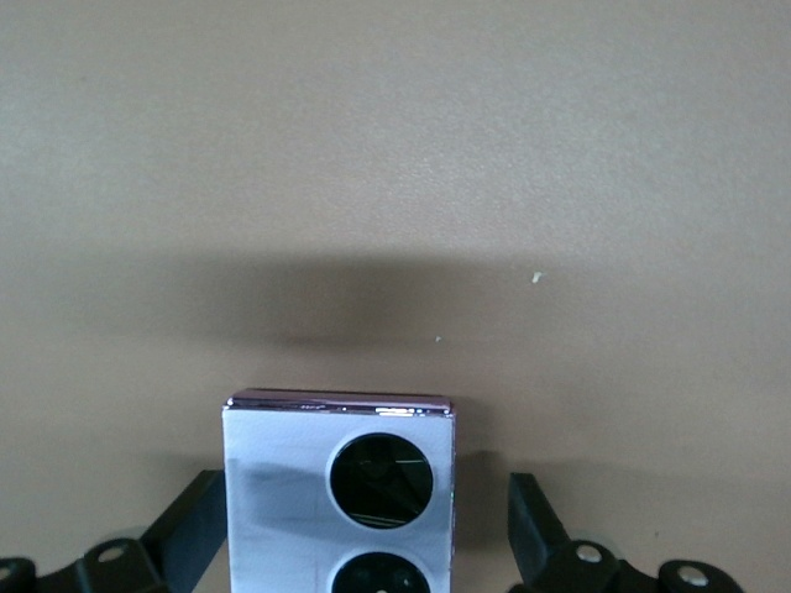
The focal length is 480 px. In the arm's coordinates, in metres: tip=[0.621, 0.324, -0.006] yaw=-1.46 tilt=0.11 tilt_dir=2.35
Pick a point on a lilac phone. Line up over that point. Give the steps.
Lilac phone: pixel (340, 488)
Spot straight below the gripper: (369, 482)
Error right in the picture ≈ -0.008 m
Error up in the picture ≈ 0.005 m
Picture right, in the arm's axes = (cos(yaw), sin(yaw)) = (cos(-1.46), sin(-1.46)) = (0.111, -0.994)
Picture up, in the arm's axes = (-sin(yaw), cos(yaw)) = (0.994, 0.111)
Move = error right × picture right + error up × picture up = -0.008 × (0.111, -0.994) + 0.005 × (0.994, 0.111) = (0.004, 0.009) m
Goal = tip + move = (0.621, 0.324) + (0.004, 0.009) = (0.625, 0.333) m
Distance to move = √(0.004² + 0.009²) = 0.010 m
Already lined up (within 0.02 m)? 0.010 < 0.02, so yes
